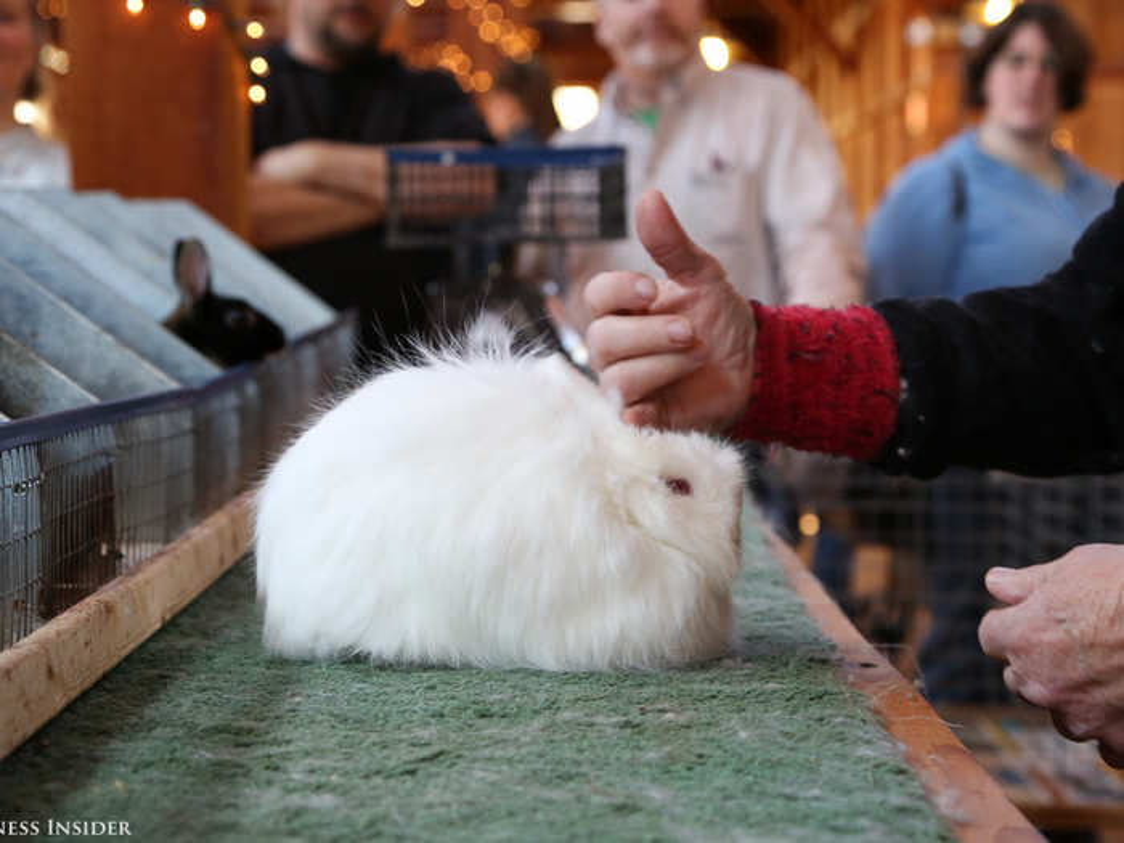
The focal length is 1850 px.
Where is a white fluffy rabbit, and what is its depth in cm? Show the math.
Location: (496, 524)
Edges: (260, 509), (737, 538)
Span in the image = sqrt((737 - 260)^2 + (538 - 509)^2) = 478 px
True span ≈ 27.0 cm
Distance = focal length * true span / span in the image = 1850 * 27.0 / 478 = 104.5 cm
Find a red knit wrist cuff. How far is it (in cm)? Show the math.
Location: (822, 381)
Edges: (757, 338), (893, 426)
Span in the image = sqrt((893 - 757)^2 + (426 - 338)^2) = 162 px
True span ≈ 10.9 cm
Distance = focal length * true span / span in the image = 1850 * 10.9 / 162 = 124.5 cm
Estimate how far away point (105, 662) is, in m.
1.011
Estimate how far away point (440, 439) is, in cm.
105.6
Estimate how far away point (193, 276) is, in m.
1.310
